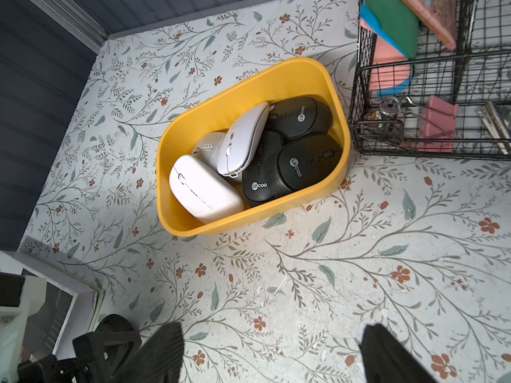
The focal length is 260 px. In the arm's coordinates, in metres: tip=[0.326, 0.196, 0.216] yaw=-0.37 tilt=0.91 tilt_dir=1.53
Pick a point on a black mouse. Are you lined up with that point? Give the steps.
Black mouse: at (258, 194)
Where the gripper would land if it went straight down: (351, 314)
Gap right in the image ≈ -0.092 m
Gap up in the image ≈ 0.123 m
Image right, in the arm's axes = (cos(yaw), sin(yaw)) = (cos(-0.37), sin(-0.37)) = (0.932, -0.362)
Image up, in the arm's axes = (-sin(yaw), cos(yaw)) = (0.362, 0.932)
Move = gap right * image right + gap up * image up = -0.092 * (0.932, -0.362) + 0.123 * (0.362, 0.932) = (-0.041, 0.148) m
New position = tip + move = (0.326, 0.196) + (-0.041, 0.148) = (0.285, 0.344) m
Length of the move = sqrt((-0.041)^2 + 0.148^2) = 0.154 m
Lined up (within 0.02 m)? 0.154 >= 0.02, so no
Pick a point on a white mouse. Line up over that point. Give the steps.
White mouse: at (240, 140)
Where the gripper would land if it went straight down: (351, 314)
Gap right in the image ≈ -0.101 m
Gap up in the image ≈ 0.173 m
Image right, in the arm's axes = (cos(yaw), sin(yaw)) = (cos(-0.37), sin(-0.37)) = (0.932, -0.362)
Image up, in the arm's axes = (-sin(yaw), cos(yaw)) = (0.362, 0.932)
Move = gap right * image right + gap up * image up = -0.101 * (0.932, -0.362) + 0.173 * (0.362, 0.932) = (-0.032, 0.198) m
New position = tip + move = (0.326, 0.196) + (-0.032, 0.198) = (0.294, 0.394) m
Length of the move = sqrt((-0.032)^2 + 0.198^2) = 0.201 m
Already lined up (within 0.02 m)? 0.201 >= 0.02, so no
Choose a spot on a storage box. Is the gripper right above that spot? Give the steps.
Storage box: at (297, 77)
Where the gripper would land if it went straight down: (351, 314)
Gap right in the image ≈ -0.035 m
Gap up in the image ≈ 0.258 m
Image right, in the arm's axes = (cos(yaw), sin(yaw)) = (cos(-0.37), sin(-0.37)) = (0.932, -0.362)
Image up, in the arm's axes = (-sin(yaw), cos(yaw)) = (0.362, 0.932)
Move = gap right * image right + gap up * image up = -0.035 * (0.932, -0.362) + 0.258 * (0.362, 0.932) = (0.061, 0.253) m
New position = tip + move = (0.326, 0.196) + (0.061, 0.253) = (0.387, 0.449) m
Length of the move = sqrt(0.061^2 + 0.253^2) = 0.260 m
Lined up (within 0.02 m)? 0.260 >= 0.02, so no
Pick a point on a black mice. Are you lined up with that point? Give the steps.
Black mice: at (300, 116)
Where the gripper would land if it went straight down: (351, 314)
Gap right in the image ≈ -0.037 m
Gap up in the image ≈ 0.212 m
Image right, in the arm's axes = (cos(yaw), sin(yaw)) = (cos(-0.37), sin(-0.37)) = (0.932, -0.362)
Image up, in the arm's axes = (-sin(yaw), cos(yaw)) = (0.362, 0.932)
Move = gap right * image right + gap up * image up = -0.037 * (0.932, -0.362) + 0.212 * (0.362, 0.932) = (0.042, 0.211) m
New position = tip + move = (0.326, 0.196) + (0.042, 0.211) = (0.368, 0.407) m
Length of the move = sqrt(0.042^2 + 0.211^2) = 0.215 m
Lined up (within 0.02 m)? 0.215 >= 0.02, so no
